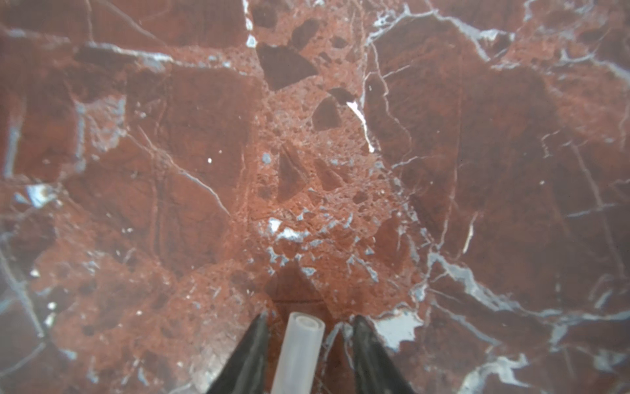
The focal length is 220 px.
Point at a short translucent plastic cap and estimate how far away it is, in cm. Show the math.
Position in the image: (305, 329)
Edge pixels: (280, 352), (317, 360)
Size in pixels = √((317 - 280)² + (360 - 352)²) = 38 px
Real size ≈ 1.5 cm
Depth = focal length · real size / size in pixels = 220 · 1.5 / 38 = 8.7 cm
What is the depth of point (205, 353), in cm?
9.6
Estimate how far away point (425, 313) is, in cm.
10.1
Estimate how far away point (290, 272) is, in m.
0.101
